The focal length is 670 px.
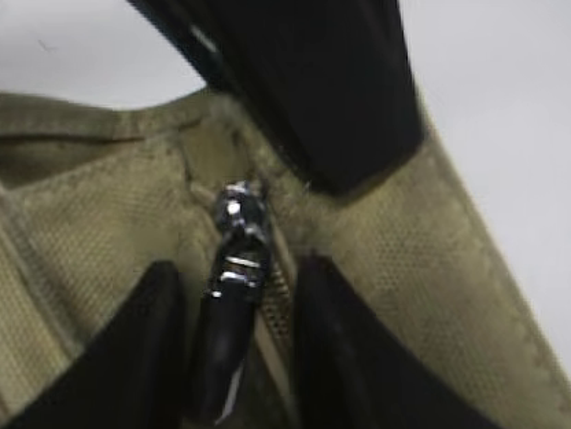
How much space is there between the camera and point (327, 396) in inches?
3.68

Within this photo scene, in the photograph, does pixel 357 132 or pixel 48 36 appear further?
pixel 48 36

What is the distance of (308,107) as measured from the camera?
12.8cm

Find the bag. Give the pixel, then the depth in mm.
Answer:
[81, 234], 131 mm

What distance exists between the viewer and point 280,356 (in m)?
0.137

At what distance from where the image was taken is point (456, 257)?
0.135 metres

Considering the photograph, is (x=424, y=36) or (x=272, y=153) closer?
(x=272, y=153)

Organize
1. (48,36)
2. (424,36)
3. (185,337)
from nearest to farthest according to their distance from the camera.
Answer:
(185,337), (48,36), (424,36)

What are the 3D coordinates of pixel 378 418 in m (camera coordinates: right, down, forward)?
(0.010, 0.022, 0.075)

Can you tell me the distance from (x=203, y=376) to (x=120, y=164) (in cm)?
4.4

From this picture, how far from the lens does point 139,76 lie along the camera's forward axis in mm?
371

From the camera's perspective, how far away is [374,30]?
129mm

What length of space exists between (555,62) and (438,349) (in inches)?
14.83

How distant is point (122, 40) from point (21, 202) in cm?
27.5

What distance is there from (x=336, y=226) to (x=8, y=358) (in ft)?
0.225

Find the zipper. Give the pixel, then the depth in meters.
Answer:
(242, 237), 0.131 meters

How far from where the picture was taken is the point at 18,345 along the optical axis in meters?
0.127

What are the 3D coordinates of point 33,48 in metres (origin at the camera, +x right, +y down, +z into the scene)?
(-0.139, -0.091, 0.363)

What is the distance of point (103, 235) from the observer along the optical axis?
0.132 meters
